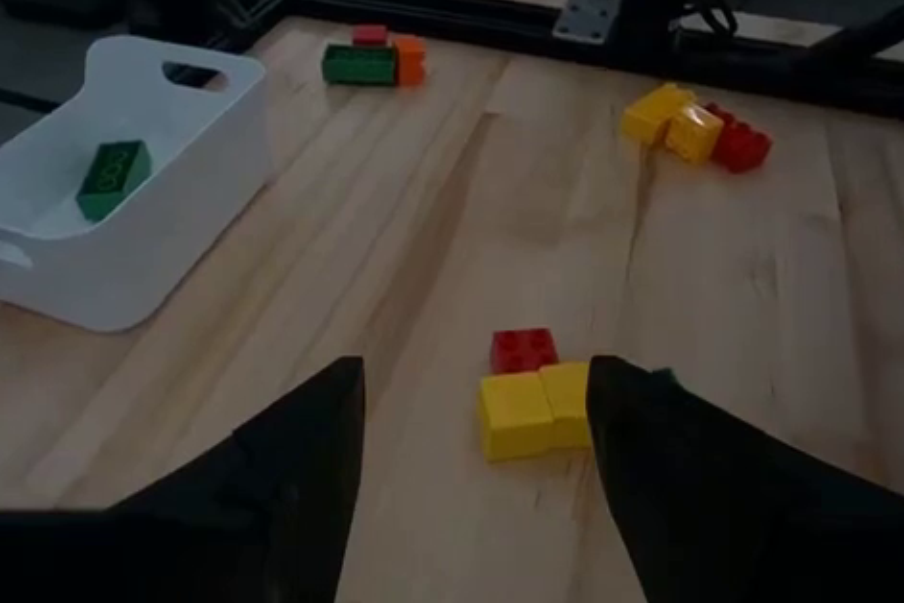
If I want to set a napkin beside the yellow block @ 645,116 on the side facing the green block @ 121,164, which side of the yellow block @ 645,116 is that in the image, left or right?
left
If the red block @ 523,346 were picked up and set down right beside the yellow block @ 645,116, would it have moved mostly toward the camera or away from the camera?
away from the camera
If tape were laid horizontally from the left edge of the picture, which would it reach only using more tape, the red block @ 523,346 or the green block @ 121,164?
the red block
Subtracting the camera distance of the yellow block @ 645,116 from that of the red block @ 523,346, is the result positive or negative?
negative
